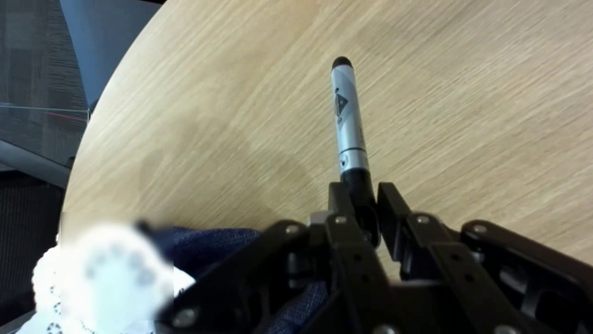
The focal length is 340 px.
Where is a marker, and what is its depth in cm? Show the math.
Location: (355, 174)
Edge pixels: (338, 155), (366, 150)
Span in the image = √((366 − 338)² + (155 − 150)²) = 28 px
Real span ≈ 1.5 cm
Depth = focal length × real span ÷ span in the image = 340 × 1.5 ÷ 28 = 18.2 cm
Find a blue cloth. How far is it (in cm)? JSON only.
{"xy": [196, 249], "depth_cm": 26.4}
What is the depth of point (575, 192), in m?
0.21
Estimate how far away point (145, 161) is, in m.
0.34
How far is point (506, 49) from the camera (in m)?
0.21
